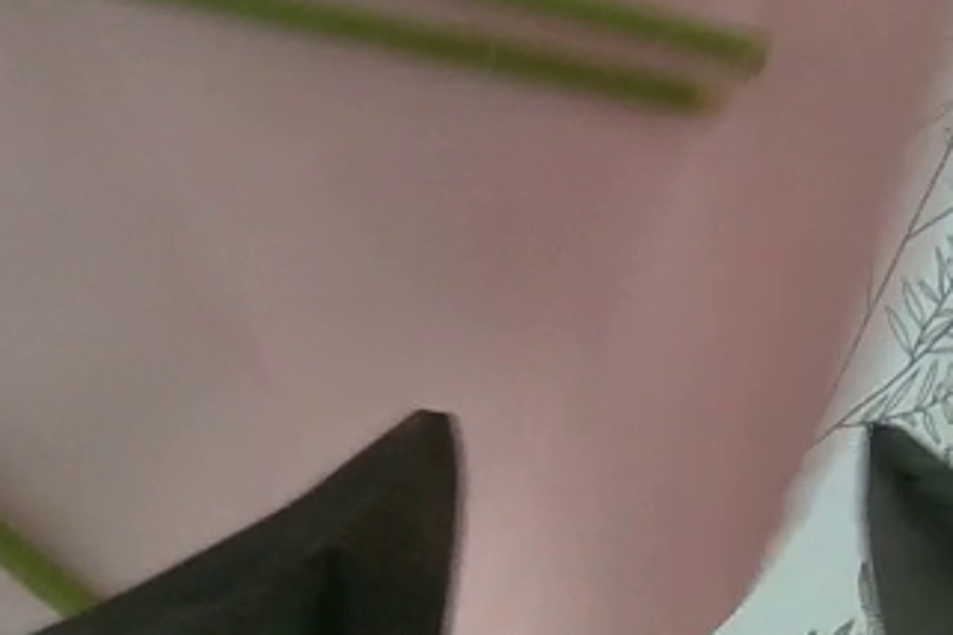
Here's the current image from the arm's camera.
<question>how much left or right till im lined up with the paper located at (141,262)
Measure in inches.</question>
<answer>left by 3.2 inches</answer>
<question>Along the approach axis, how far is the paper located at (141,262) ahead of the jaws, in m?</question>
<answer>0.037 meters</answer>
